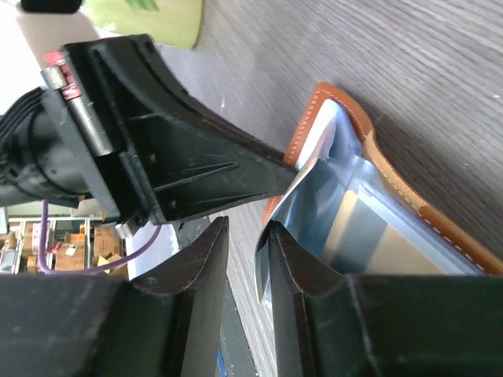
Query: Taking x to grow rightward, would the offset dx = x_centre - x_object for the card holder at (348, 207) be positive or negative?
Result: Negative
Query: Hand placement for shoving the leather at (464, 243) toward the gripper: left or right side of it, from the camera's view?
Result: Right
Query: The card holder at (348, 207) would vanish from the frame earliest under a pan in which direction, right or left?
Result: Left
